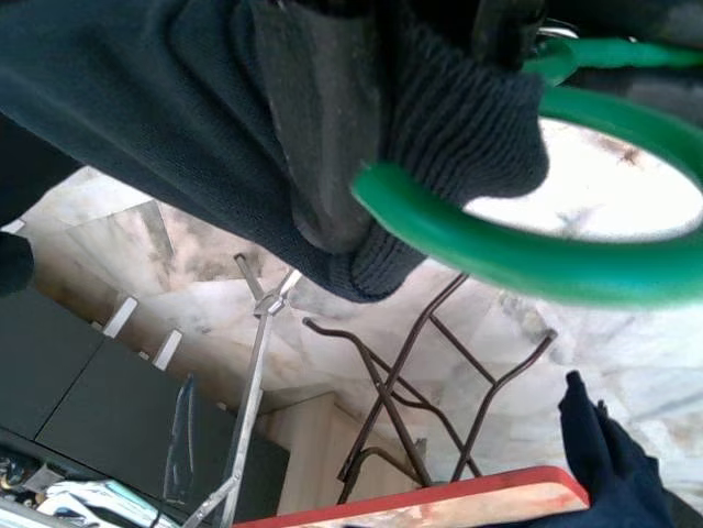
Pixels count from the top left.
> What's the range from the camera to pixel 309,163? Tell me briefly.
I'd say 8.6cm.
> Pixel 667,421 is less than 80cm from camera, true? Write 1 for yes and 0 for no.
0
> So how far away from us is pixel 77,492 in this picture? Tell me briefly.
Maybe 106.4cm.
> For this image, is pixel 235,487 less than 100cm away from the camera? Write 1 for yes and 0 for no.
1
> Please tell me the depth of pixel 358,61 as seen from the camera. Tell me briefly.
6.5cm from the camera.
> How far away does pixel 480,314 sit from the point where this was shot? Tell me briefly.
Pixel 480,314 sits about 125.7cm away.
